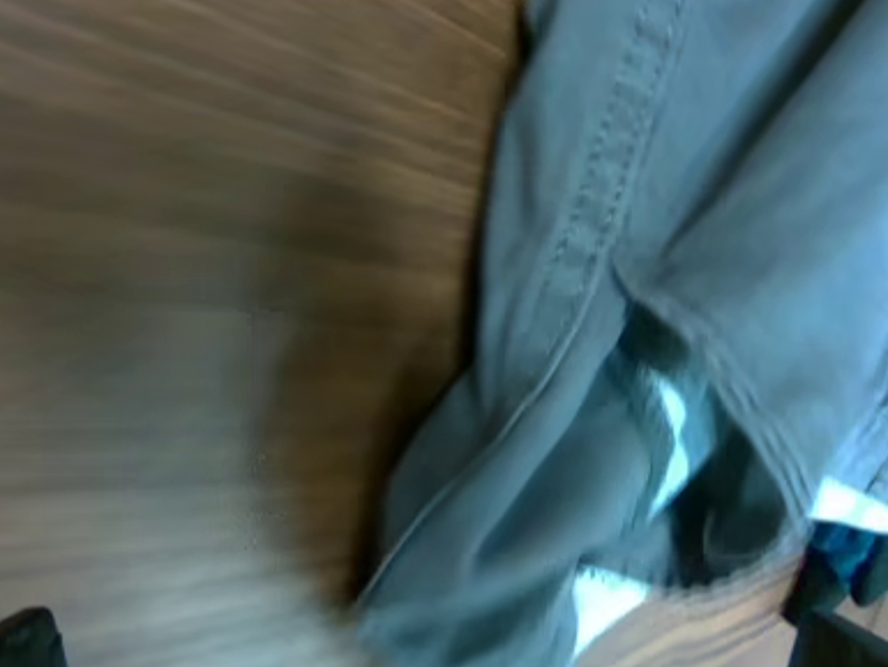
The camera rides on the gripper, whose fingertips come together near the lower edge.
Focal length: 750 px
Horizontally, the grey cloth at (817, 144) is offset from the gripper to the right.
The forward distance from the fingertips along the gripper's axis to the grey cloth at (817, 144) is 8 centimetres.
